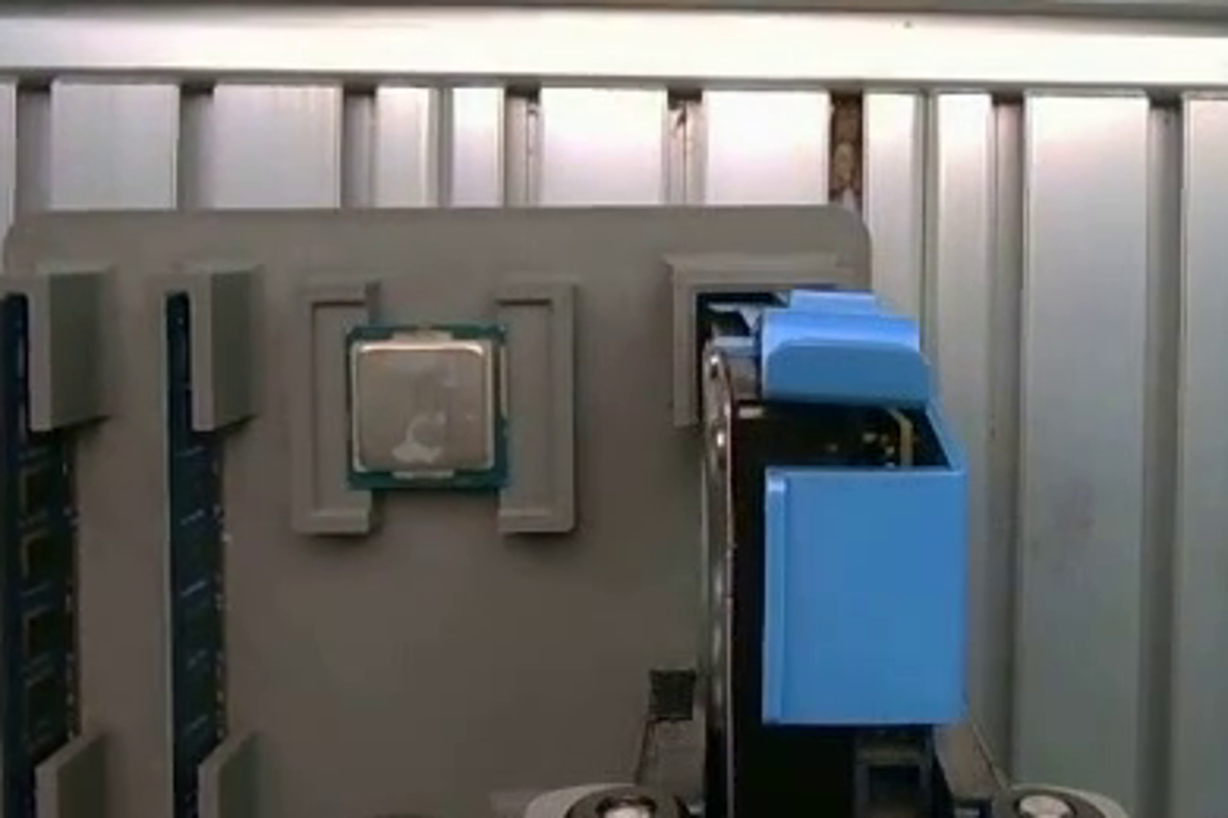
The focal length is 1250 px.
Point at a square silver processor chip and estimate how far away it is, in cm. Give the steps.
Pixel: (423, 388)
Endpoints: (351, 407), (495, 407)
Size in the image = 495 - 351 = 144 px
Real size ≈ 3.3 cm
Distance from the camera = focal length × real size / size in the image = 1250 × 3.3 / 144 = 28.6 cm
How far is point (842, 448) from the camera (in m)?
0.124
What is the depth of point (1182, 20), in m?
0.311
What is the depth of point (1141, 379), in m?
0.311
